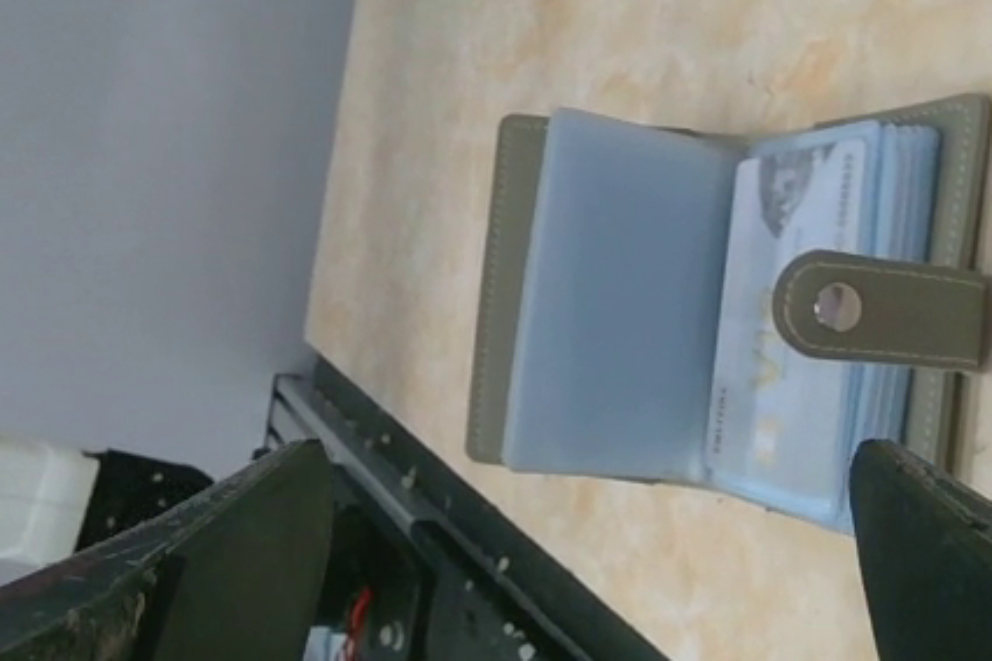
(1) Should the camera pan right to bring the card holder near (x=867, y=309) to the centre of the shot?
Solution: Yes
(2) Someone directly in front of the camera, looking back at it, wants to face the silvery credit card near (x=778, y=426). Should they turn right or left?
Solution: Left
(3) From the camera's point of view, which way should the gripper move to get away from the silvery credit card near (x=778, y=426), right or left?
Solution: Left
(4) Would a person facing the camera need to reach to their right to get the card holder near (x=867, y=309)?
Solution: No
